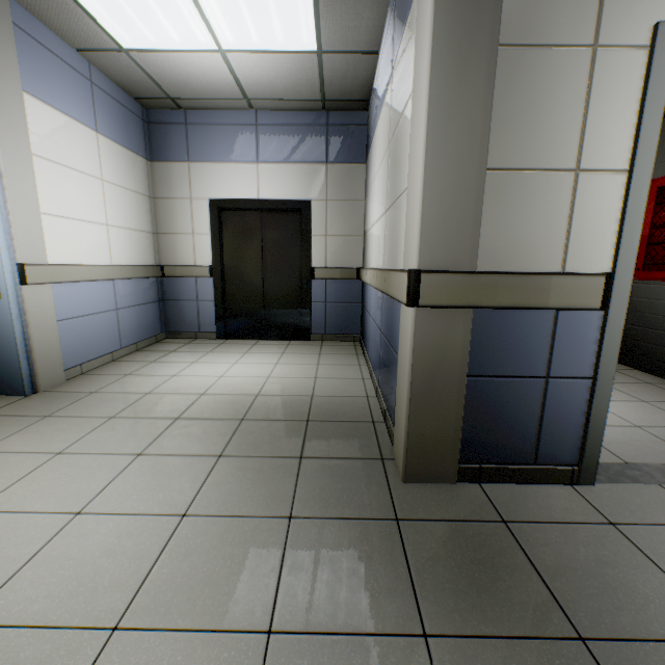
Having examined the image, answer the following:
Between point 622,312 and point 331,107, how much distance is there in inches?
173

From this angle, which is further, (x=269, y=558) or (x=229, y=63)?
(x=229, y=63)

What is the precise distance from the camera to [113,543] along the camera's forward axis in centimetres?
140

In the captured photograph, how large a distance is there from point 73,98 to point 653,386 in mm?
6622

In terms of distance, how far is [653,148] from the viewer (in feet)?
4.86

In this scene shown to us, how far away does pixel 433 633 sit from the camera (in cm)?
108

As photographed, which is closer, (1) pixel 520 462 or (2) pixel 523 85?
(2) pixel 523 85

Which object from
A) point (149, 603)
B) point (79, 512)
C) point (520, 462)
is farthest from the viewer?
point (520, 462)

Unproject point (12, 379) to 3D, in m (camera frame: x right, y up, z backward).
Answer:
(-2.72, -0.40, -2.83)

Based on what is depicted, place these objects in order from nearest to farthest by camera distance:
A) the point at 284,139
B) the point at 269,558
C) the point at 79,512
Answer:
the point at 269,558 → the point at 79,512 → the point at 284,139

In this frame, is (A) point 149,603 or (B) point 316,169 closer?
(A) point 149,603

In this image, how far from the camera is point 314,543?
1415 mm

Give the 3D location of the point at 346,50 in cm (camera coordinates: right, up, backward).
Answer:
(14, 283, -334)

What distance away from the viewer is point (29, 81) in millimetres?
2902

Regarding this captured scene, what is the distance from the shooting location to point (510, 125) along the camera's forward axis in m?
1.50

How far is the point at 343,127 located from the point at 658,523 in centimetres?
510

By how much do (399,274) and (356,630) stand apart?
5.00ft

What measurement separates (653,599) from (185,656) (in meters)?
1.61

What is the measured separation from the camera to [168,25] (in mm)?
3025

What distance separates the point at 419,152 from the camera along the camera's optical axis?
5.08 feet

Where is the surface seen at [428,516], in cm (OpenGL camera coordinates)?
(46, -88, -158)

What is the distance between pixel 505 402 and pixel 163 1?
3999 millimetres

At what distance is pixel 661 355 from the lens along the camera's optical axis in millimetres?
3674
